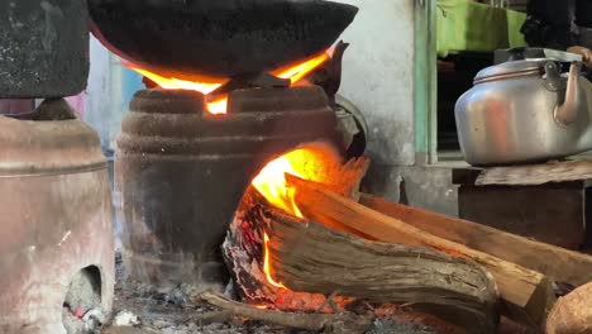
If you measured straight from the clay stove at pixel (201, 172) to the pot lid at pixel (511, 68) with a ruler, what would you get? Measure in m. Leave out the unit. 0.45
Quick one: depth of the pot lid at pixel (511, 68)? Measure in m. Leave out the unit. 1.46
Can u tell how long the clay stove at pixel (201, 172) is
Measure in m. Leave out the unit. 0.33
